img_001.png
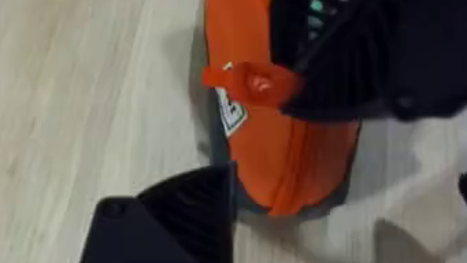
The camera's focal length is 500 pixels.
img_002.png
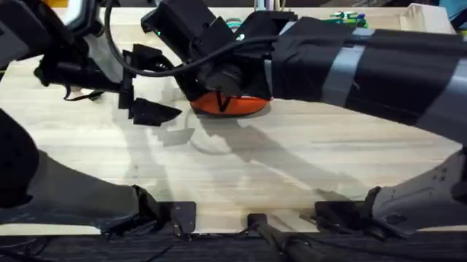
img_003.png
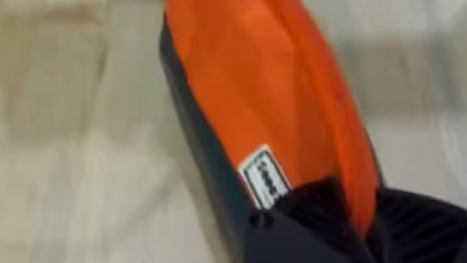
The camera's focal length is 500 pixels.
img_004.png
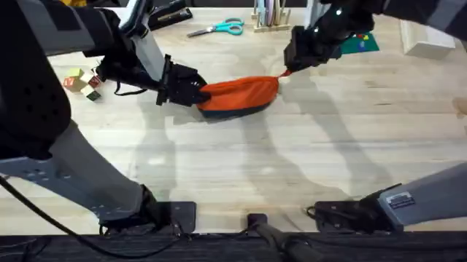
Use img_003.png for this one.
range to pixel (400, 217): 6.6 inches
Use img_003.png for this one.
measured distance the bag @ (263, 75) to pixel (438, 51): 8.4 inches
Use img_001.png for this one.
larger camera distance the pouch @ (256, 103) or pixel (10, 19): pixel (10, 19)
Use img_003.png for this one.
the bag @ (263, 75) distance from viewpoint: 8.3 inches
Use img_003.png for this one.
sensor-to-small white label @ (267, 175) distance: 8.2 inches
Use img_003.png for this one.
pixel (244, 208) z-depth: 8.5 inches
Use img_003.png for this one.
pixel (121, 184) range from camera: 11.4 inches
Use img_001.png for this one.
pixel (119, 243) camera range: 5.9 inches
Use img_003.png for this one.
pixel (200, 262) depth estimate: 10.6 inches
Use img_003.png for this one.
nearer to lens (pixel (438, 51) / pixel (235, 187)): pixel (235, 187)
